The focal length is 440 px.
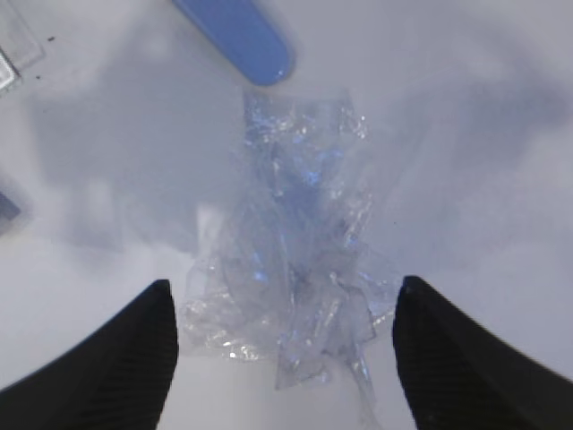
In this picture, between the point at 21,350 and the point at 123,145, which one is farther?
the point at 21,350

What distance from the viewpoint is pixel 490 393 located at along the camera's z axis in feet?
0.230

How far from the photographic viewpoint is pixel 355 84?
0.135 metres

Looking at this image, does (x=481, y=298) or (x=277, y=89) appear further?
(x=481, y=298)

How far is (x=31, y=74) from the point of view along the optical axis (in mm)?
129

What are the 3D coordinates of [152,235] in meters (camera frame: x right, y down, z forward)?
(-0.046, 0.013, 0.149)

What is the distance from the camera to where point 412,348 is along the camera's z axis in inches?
4.19

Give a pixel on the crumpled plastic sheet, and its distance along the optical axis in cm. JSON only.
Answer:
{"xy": [295, 270], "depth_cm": 15.7}

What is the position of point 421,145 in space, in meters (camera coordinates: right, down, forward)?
(0.043, -0.017, 0.143)

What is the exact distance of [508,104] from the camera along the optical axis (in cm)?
14.0

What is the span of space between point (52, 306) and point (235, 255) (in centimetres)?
6.7

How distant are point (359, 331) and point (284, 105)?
89 millimetres

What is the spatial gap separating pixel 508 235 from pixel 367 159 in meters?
0.059

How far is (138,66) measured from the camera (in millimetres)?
131

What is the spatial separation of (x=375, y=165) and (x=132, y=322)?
0.089 metres

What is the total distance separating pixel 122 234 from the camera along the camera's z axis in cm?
14.8

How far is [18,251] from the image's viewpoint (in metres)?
0.148
